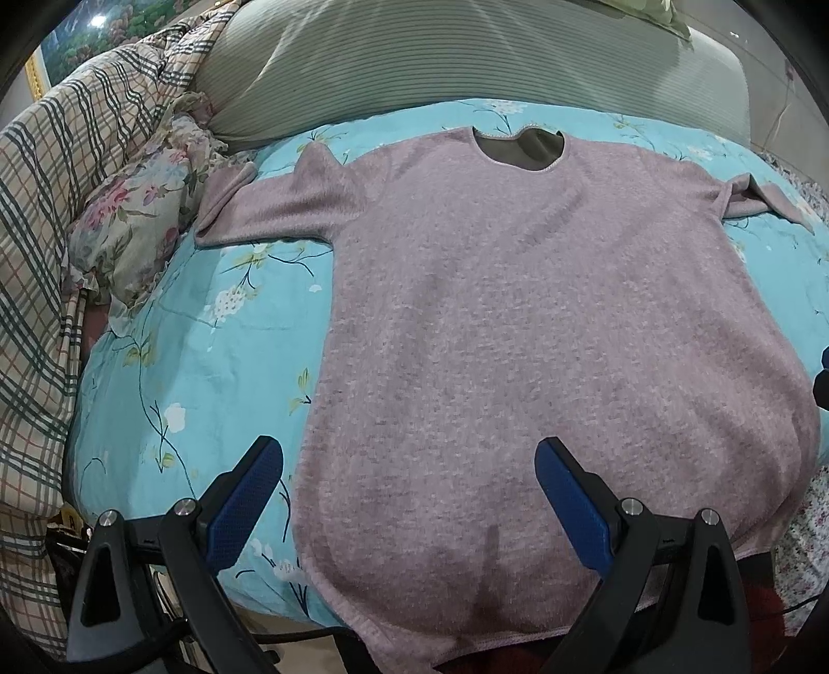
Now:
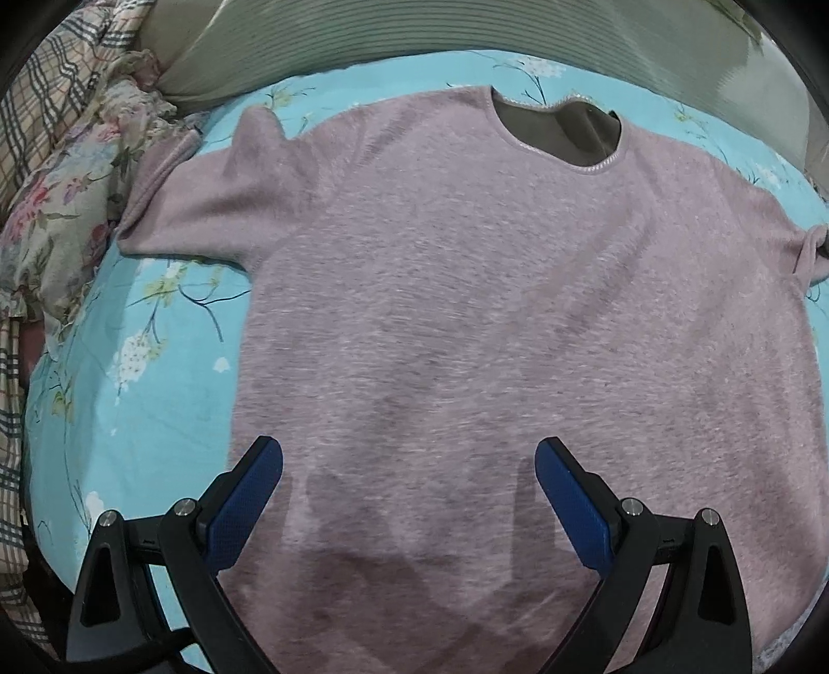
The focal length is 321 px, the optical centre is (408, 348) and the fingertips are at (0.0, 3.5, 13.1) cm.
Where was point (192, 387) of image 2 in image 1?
[290, 307]
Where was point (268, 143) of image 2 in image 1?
[331, 165]
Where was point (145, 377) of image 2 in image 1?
[243, 309]
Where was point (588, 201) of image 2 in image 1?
[538, 188]
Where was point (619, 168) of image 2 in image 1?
[562, 167]
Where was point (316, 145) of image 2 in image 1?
[358, 171]
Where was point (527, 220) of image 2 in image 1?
[499, 200]
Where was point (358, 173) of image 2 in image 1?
[392, 184]
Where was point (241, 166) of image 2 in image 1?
[309, 181]
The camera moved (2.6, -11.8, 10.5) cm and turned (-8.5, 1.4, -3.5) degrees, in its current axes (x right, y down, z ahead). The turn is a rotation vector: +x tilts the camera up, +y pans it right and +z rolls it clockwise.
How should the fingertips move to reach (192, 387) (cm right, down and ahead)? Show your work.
Match in image 1: (290, 307)
Lens distortion: too large to triangulate
Depth ≈ 17.5 cm
Right of the camera ≈ -14.2 cm
Down from the camera ≈ 2.5 cm
From the fingertips = (right, down, depth) - fingertips = (-14.2, 2.5, 17.5) - (0.0, 3.5, 13.1) = (-14.2, -1.0, 4.4) cm
Between the fingers? no
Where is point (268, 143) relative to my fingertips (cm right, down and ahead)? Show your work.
Match in image 1: (331, 165)
Lens distortion: too large to triangulate
Depth ≈ 21.1 cm
Right of the camera ≈ -11.8 cm
Down from the camera ≈ -17.4 cm
From the fingertips = (right, down, depth) - fingertips = (-11.8, -17.4, 21.1) - (0.0, 3.5, 13.1) = (-11.8, -20.9, 8.0) cm
Between the fingers? no
